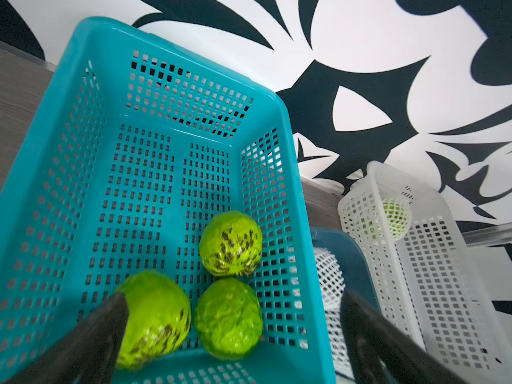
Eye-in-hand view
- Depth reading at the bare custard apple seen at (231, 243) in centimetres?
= 23.2
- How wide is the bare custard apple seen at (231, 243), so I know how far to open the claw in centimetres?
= 7.1
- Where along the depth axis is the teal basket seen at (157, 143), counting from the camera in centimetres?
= 31.4
